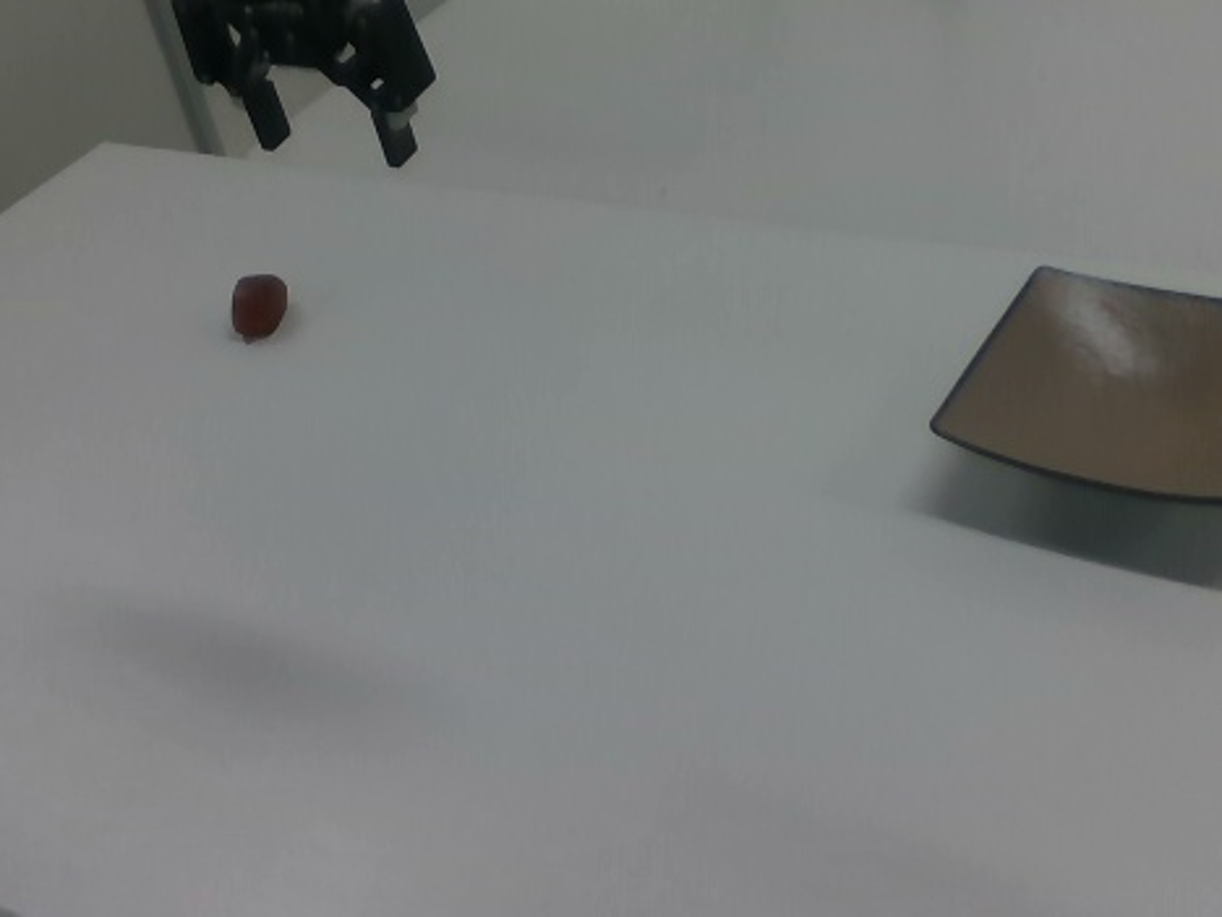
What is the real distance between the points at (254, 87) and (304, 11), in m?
0.09
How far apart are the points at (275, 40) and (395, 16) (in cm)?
7.7
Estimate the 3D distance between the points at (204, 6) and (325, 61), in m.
0.09
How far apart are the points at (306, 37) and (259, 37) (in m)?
0.03
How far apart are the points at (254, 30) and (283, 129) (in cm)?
9.4
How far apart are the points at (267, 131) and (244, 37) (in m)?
0.08
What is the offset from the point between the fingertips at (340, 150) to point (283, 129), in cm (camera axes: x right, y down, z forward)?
-3.7, -1.4, 2.0
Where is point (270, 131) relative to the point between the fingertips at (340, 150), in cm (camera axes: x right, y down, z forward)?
-4.3, -1.2, 1.0
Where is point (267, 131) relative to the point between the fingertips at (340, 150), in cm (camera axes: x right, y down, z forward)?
-4.4, -1.1, 0.8
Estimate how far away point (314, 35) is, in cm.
85.0
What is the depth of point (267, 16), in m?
0.86
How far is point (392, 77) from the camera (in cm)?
84.2
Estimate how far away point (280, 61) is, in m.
0.88
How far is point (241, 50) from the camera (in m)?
0.88
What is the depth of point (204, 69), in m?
0.91
